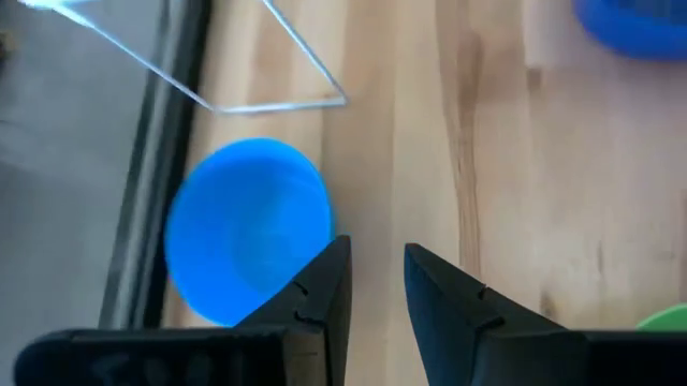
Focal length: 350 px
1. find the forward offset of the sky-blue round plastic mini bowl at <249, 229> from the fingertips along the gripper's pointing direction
about 14.7 centimetres
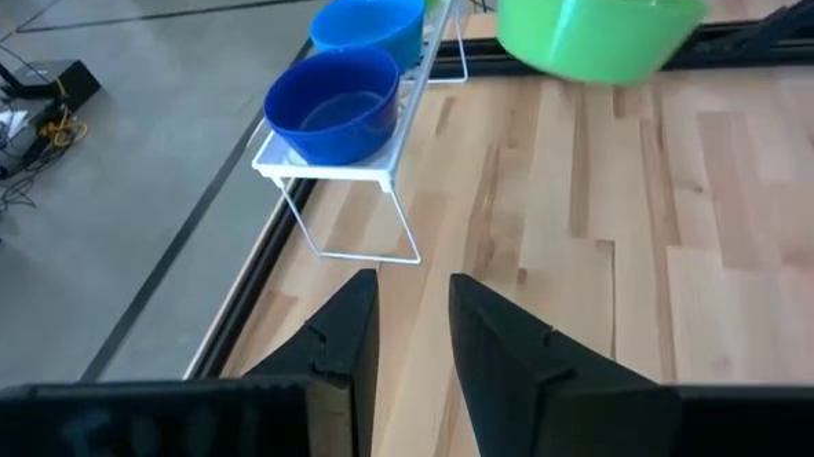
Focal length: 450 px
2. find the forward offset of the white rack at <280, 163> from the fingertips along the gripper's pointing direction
about 29.2 centimetres
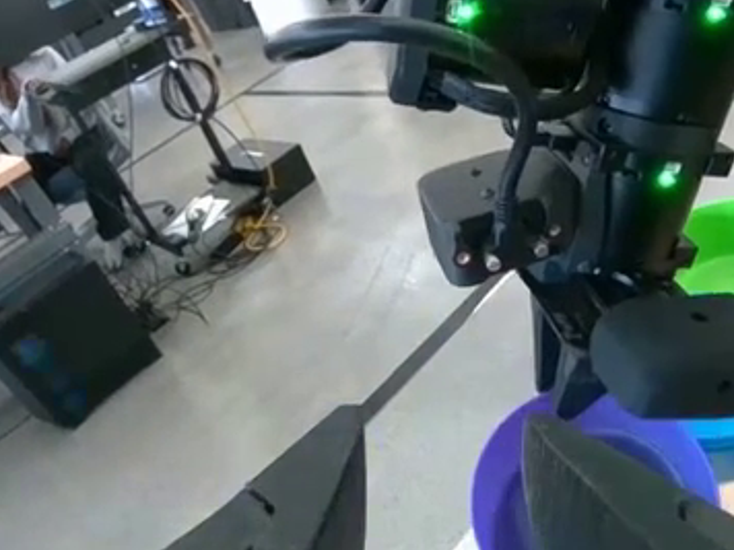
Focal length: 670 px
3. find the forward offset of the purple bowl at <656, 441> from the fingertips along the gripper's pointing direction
about 21.9 centimetres
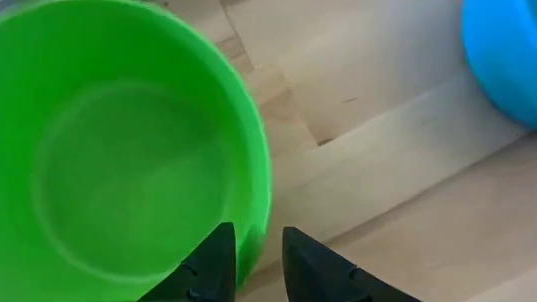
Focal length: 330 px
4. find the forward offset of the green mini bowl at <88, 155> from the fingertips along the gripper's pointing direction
about 4.3 centimetres
